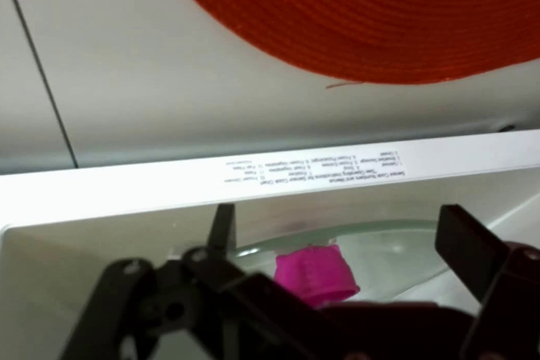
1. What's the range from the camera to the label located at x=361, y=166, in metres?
0.249 m
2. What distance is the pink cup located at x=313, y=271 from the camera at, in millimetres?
246 mm
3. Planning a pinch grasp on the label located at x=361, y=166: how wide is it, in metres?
0.018 m
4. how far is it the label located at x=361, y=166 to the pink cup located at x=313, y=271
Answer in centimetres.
7.5 cm
